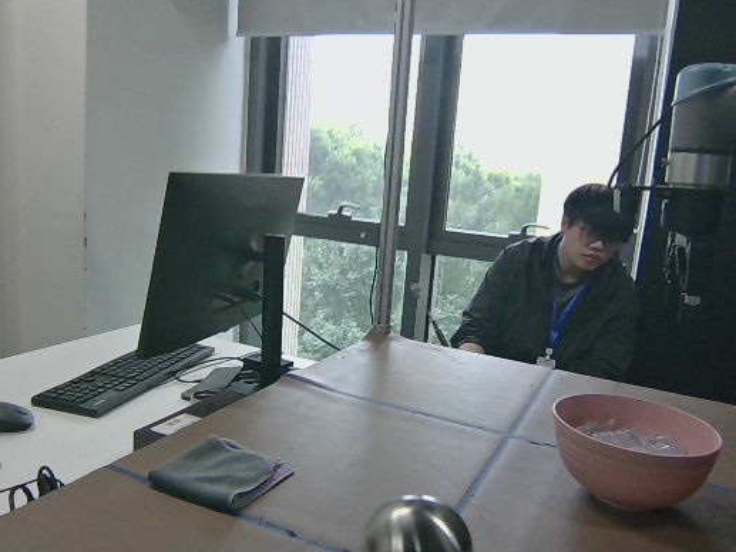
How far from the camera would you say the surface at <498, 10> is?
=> Close to 242.9 centimetres.
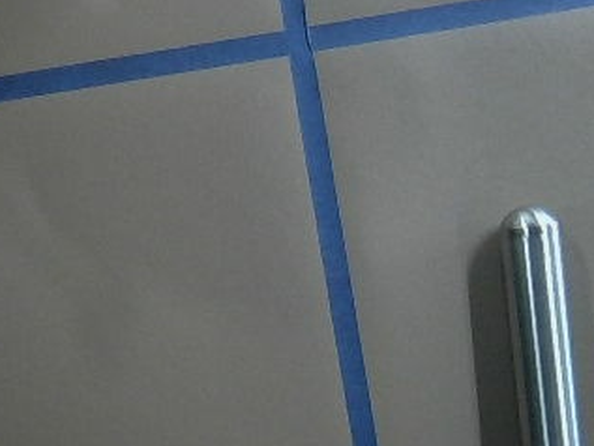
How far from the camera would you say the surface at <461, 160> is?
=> Close to 34.8 centimetres.
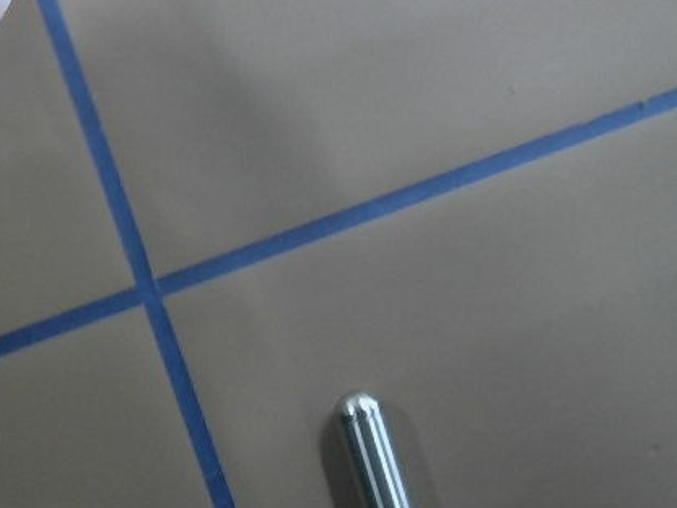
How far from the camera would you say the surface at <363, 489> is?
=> Close to 35.0 centimetres.
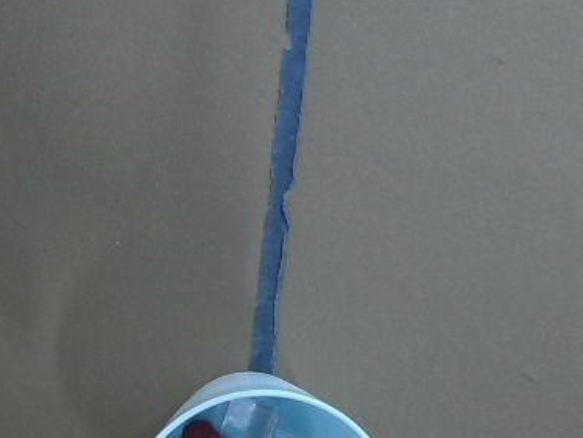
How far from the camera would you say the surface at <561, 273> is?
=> Close to 28.9 centimetres.
